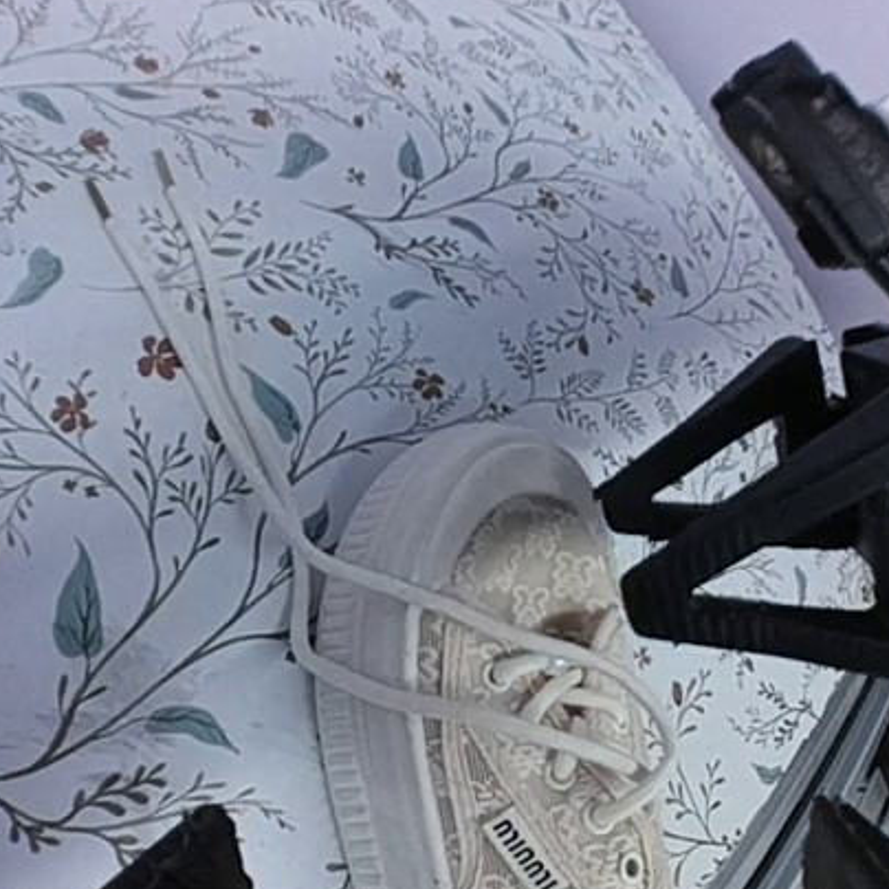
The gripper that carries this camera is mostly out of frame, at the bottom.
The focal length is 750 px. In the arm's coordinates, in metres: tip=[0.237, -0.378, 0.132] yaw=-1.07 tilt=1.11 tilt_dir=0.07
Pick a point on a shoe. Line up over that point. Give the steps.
Shoe: at (511, 872)
Going straight down, the gripper lands at: (227, 833)
Gap right in the picture ≈ 0.054 m
Gap up in the picture ≈ -0.006 m
Picture right, in the arm's axes = (cos(yaw), sin(yaw)) = (cos(-1.07), sin(-1.07)) = (0.480, -0.877)
Picture up, in the arm's axes = (-sin(yaw), cos(yaw)) = (0.877, 0.480)
Move = gap right × picture right + gap up × picture up = 0.054 × (0.480, -0.877) + (-0.006) × (0.877, 0.480) = (0.021, -0.050) m
New position = tip + move = (0.237, -0.378) + (0.021, -0.050) = (0.258, -0.428) m
Distance to move = √(0.021² + (-0.050)²) = 0.054 m
Lined up already (within 0.02 m)? 0.054 ≥ 0.02, so no
